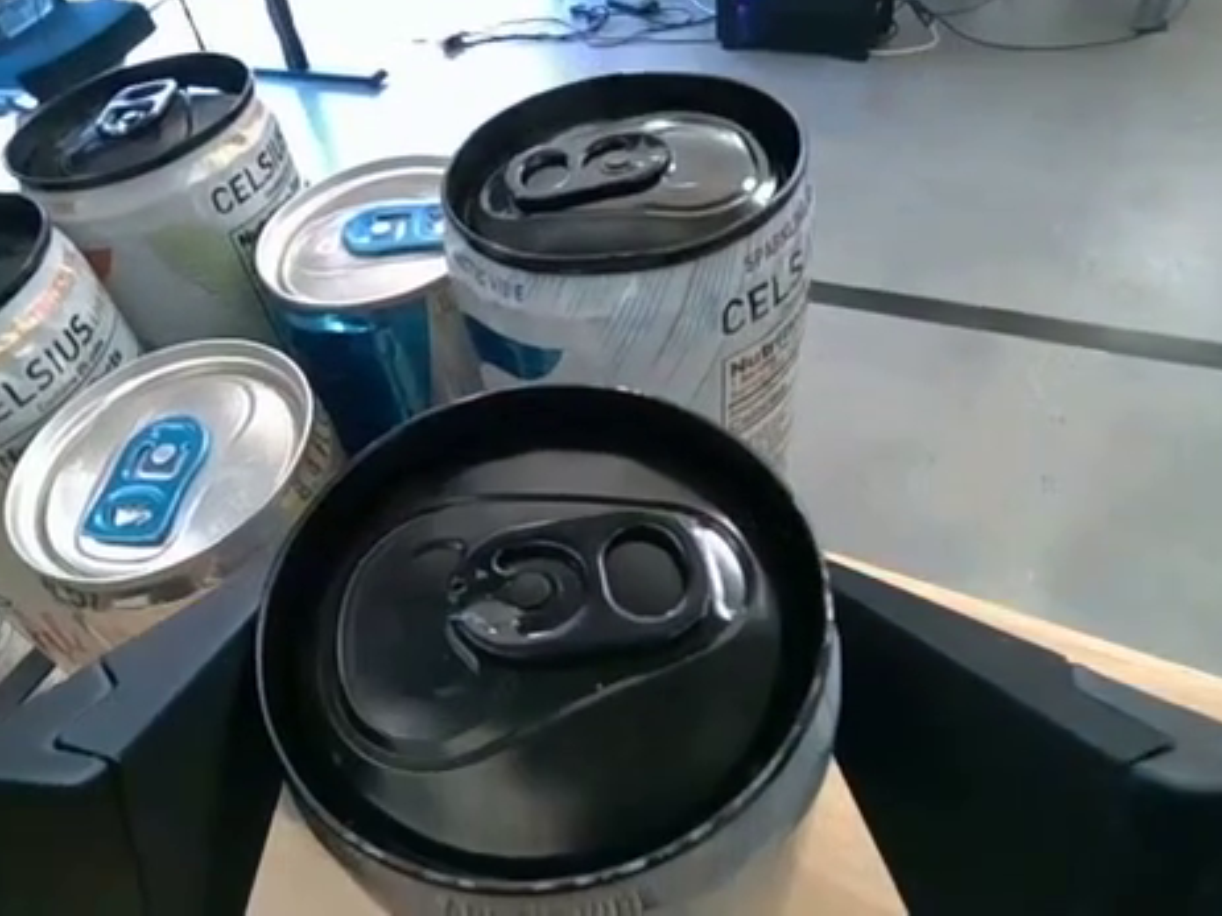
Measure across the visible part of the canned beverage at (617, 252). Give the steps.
True span ≈ 5.2 cm
Edges: (449, 231), (805, 276)
Apparent span = √((805 − 449)² + (276 − 231)²) = 359 px
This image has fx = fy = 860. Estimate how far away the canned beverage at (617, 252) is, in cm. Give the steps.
Distance = focal length × true span ÷ apparent span = 860 × 5.2 ÷ 359 = 12.5 cm
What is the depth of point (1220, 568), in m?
1.23
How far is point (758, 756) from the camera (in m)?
0.07
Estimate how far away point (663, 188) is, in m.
0.12
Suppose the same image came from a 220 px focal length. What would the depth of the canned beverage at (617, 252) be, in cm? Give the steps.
Distance = focal length × true span ÷ apparent span = 220 × 5.2 ÷ 359 = 3.2 cm
